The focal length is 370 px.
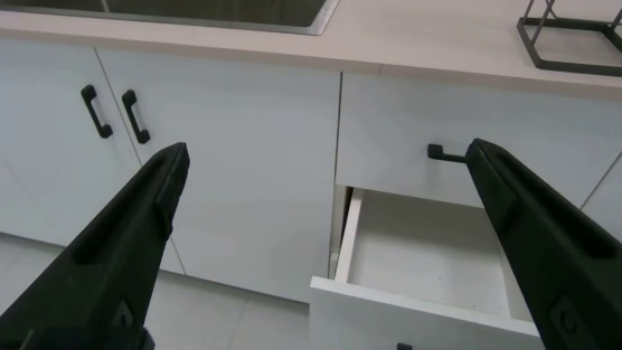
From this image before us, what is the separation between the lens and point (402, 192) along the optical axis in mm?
618

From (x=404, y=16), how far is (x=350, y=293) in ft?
1.455

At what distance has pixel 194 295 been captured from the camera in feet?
3.323

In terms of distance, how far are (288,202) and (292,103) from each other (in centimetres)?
21.4

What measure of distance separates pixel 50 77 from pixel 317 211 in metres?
0.517

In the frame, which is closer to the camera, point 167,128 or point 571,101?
point 571,101

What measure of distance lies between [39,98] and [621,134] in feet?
2.999

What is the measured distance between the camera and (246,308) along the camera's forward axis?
39.06 inches

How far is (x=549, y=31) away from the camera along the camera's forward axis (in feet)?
1.791

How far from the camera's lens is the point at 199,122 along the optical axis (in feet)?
2.000

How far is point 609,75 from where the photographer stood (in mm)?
448

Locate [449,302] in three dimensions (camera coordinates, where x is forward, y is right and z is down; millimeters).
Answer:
(667, 249, 231)

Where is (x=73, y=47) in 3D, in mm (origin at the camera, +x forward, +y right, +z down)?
(567, -372, -199)

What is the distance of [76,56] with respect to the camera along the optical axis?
577mm

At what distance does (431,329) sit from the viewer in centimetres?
50.2

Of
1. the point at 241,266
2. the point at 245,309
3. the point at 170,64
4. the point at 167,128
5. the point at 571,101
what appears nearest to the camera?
the point at 571,101

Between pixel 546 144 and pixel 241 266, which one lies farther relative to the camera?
pixel 241 266

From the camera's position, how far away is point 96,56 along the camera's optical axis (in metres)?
0.568

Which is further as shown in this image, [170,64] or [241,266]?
[241,266]

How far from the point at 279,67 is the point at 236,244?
441mm

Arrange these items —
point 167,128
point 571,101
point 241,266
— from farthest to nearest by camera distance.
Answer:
point 241,266
point 167,128
point 571,101

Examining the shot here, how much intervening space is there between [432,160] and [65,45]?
0.597 m

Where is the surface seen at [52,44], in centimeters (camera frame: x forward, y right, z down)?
(57.0, -40.8, -20.6)
